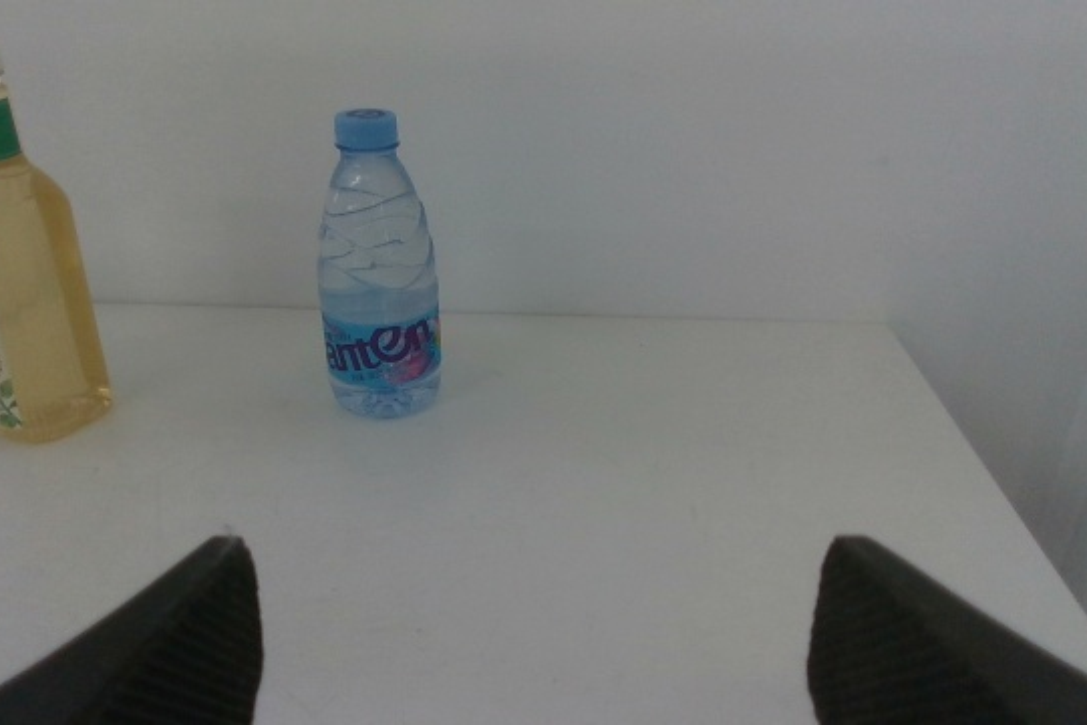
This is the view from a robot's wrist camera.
- Edge to edge, how wide is the bottle at x=379, y=291, in cm? Roughly is fine. Tell me briefly.
- I'd estimate 6 cm.
- please estimate depth for the bottle at x=379, y=291
In cm, please. Roughly is fine. Tell me briefly.
- I'd estimate 48 cm.
- Tell me how long the bottle at x=379, y=291 is, end to end. In cm, please. Roughly is fine. Tell me briefly.
- That's around 17 cm.
